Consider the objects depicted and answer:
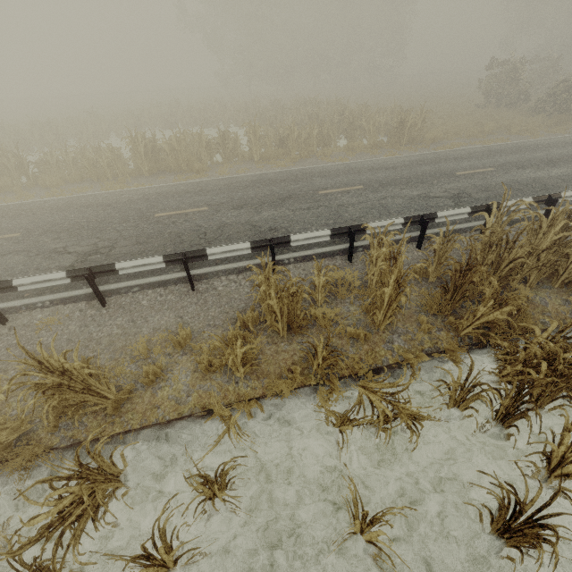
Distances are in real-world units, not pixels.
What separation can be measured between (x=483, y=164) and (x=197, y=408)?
14.6m

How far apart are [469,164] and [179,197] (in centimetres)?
1230

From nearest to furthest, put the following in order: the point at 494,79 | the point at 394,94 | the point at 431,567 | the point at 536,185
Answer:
the point at 431,567, the point at 536,185, the point at 494,79, the point at 394,94

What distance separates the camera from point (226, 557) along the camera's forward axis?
3768mm

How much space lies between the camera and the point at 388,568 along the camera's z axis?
3615mm

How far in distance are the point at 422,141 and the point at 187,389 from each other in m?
18.6

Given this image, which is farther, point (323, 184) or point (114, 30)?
point (114, 30)

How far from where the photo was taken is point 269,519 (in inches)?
160

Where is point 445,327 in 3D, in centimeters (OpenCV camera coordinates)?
(318, 83, 570)

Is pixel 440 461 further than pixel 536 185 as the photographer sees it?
No

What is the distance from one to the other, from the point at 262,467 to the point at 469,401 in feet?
11.1

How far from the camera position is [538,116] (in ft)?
64.9

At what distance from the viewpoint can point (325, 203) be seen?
9898 millimetres

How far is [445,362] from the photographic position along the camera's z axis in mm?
5414

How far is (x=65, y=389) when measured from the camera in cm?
411

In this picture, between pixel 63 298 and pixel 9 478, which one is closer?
pixel 9 478

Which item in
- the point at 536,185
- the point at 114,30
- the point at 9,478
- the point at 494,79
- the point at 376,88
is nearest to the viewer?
the point at 9,478

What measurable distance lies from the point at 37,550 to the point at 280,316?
4.69 metres

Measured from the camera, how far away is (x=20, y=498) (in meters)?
4.18

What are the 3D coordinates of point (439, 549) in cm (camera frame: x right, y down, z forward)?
(200, 344, 374)
